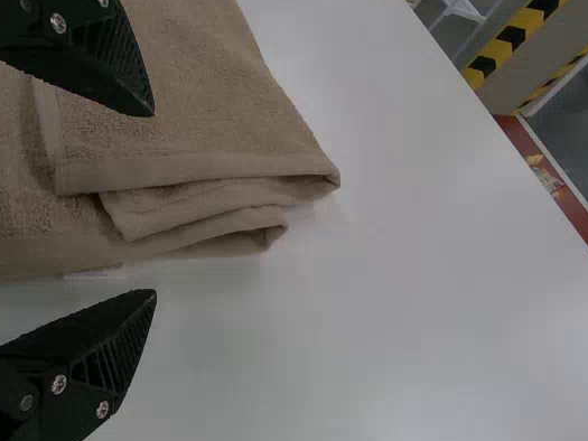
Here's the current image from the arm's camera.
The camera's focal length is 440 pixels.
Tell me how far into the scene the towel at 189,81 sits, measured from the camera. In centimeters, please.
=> roughly 30 cm
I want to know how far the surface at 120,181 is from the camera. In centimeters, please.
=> roughly 23 cm
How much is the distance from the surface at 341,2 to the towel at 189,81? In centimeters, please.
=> roughly 30 cm
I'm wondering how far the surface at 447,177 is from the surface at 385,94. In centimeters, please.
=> roughly 11 cm
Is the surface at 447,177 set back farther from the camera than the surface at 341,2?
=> no
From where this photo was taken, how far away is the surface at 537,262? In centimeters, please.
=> roughly 40 cm
